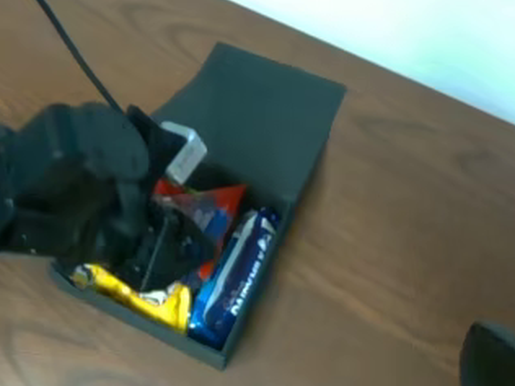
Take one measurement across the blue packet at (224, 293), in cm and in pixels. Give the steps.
Actual size ≈ 15.5 cm
Endpoints: (199, 341), (268, 210)
Apparent size = √((268 - 199)² + (341 - 210)²) = 148 px
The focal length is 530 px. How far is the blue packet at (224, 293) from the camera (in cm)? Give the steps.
Depth = focal length · actual size / apparent size = 530 · 15.5 / 148 = 55.5 cm
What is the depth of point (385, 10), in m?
0.699
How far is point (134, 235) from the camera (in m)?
0.396
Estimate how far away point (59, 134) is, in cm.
29.4
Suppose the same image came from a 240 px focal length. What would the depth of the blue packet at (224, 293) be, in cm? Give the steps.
Depth = focal length · actual size / apparent size = 240 · 15.5 / 148 = 25.1 cm
